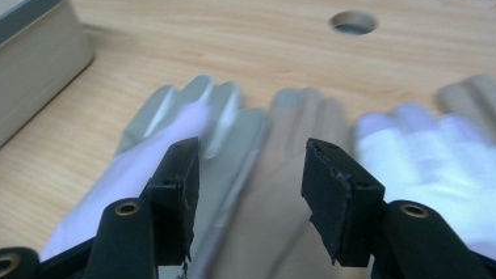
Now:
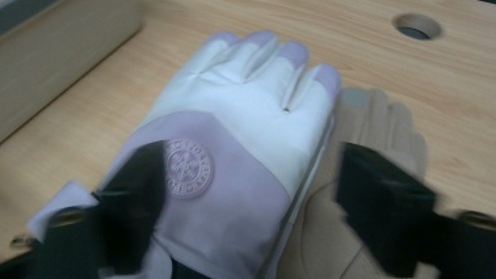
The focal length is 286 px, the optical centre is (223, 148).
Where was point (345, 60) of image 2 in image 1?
[284, 64]
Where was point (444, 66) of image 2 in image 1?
[378, 56]
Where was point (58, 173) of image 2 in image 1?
[12, 207]
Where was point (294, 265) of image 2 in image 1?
[225, 267]
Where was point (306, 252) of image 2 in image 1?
[236, 253]
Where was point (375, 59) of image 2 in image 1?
[313, 59]
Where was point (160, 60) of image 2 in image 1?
[110, 88]
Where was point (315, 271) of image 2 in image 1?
[244, 271]
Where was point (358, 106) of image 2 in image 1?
[290, 107]
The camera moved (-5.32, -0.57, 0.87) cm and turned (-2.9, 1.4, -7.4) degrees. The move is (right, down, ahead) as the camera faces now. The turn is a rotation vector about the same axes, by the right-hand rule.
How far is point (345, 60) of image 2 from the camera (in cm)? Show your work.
Same point in image 1: (284, 64)
Lens distortion: small
With the camera's turn undone = (284, 64) rotated by (2.9, -1.4, 7.4) degrees = (289, 57)
Shift in x = 289 − 345 = -56 px
Pixels from centre = 289 − 223 = 66 px
Depth = (focal length × move right − pixels from centre × move ahead) / shift = (286 × (-5.32) − 66 × 0.87) / (-56) = (-1521.52 − 57.42) / (-56) = -1578.94 / (-56) = 28.2 cm
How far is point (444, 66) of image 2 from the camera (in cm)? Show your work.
Same point in image 1: (378, 56)
Lens distortion: small
With the camera's turn undone = (378, 56) rotated by (2.9, -1.4, 7.4) degrees = (383, 62)
Shift in x = 383 − 444 = -61 px
Pixels from centre = 383 − 223 = 160 px
Depth = (focal length × move right − pixels from centre × move ahead) / shift = (286 × (-5.32) − 160 × 0.87) / (-61) = (-1521.52 − 139.2) / (-61) = -1660.72 / (-61) = 27.2 cm
